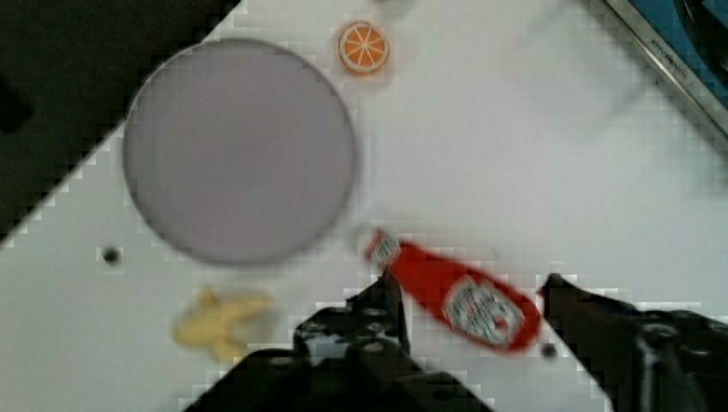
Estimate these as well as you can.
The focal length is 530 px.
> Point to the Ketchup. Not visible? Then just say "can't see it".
(461, 297)
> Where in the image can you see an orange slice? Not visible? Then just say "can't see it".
(363, 47)
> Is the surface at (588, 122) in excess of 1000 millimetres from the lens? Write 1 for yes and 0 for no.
0
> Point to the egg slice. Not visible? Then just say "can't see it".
can't see it
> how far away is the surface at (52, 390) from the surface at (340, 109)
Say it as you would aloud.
four hundred twenty-six millimetres
